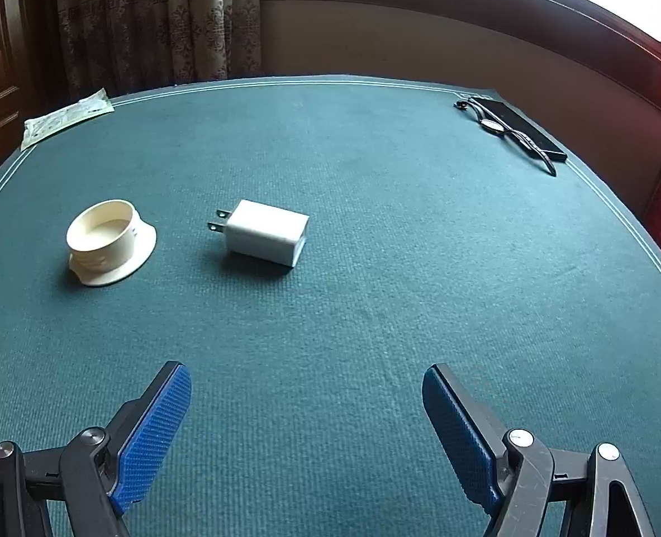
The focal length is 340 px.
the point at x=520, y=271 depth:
21.4 cm
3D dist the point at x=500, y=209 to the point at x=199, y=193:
24.4 cm
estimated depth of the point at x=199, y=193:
24.3 cm
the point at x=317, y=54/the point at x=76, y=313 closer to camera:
the point at x=76, y=313
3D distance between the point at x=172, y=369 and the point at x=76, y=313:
11.4 cm
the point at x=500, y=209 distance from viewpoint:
26.2 cm
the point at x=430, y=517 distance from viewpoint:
11.1 cm
